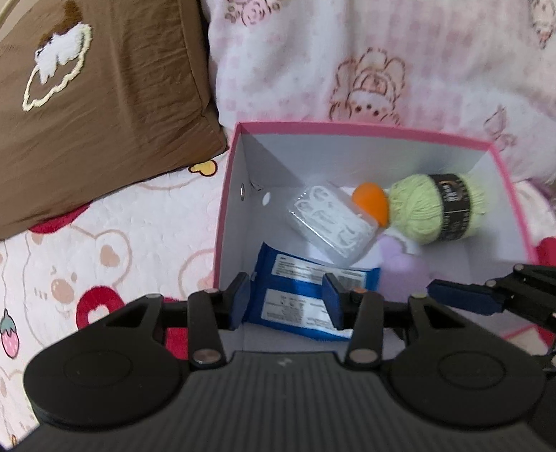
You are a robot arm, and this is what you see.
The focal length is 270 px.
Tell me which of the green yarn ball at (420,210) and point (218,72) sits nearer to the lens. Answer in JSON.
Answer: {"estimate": "green yarn ball at (420,210)"}
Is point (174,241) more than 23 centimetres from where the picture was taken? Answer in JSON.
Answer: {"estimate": true}
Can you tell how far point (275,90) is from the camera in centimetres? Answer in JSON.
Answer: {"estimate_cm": 27.7}
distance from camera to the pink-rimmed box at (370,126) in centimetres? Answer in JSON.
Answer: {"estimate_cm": 22.5}
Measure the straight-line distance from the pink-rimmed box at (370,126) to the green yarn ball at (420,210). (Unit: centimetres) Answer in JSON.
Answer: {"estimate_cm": 9.7}
